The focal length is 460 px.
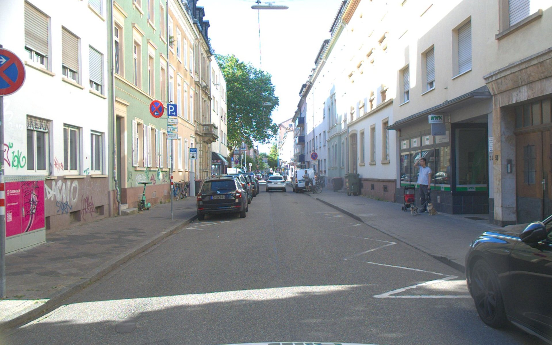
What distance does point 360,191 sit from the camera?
95.9 feet

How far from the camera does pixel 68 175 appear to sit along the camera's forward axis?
44.7ft

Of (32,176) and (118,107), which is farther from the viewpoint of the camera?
(118,107)

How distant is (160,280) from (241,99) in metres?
73.0

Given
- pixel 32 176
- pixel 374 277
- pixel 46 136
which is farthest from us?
pixel 46 136

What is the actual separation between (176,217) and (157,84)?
9.60m

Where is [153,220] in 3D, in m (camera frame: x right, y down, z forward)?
(-4.42, 1.68, 16.14)

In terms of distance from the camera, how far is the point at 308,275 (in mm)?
7168

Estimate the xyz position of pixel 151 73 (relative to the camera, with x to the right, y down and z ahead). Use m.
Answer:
(-6.56, -4.68, 23.62)

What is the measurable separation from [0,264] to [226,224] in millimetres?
7600

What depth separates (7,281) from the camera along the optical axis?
22.3 ft

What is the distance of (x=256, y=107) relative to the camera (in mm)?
79776

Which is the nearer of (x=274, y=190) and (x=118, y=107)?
(x=118, y=107)

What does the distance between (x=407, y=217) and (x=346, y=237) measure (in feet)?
15.5

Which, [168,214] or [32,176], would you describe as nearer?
[32,176]

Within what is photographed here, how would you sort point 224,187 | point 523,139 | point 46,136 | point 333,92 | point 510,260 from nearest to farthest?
1. point 510,260
2. point 523,139
3. point 46,136
4. point 224,187
5. point 333,92

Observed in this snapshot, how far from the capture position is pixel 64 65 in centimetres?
1329

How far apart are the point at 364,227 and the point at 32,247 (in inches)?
343

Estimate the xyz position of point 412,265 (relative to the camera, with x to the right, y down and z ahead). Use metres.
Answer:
(2.27, 1.56, 7.97)

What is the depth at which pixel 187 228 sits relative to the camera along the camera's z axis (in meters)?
14.6

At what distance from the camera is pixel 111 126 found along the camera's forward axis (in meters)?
17.1

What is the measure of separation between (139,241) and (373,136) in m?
18.1

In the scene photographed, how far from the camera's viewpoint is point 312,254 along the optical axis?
9.12 metres
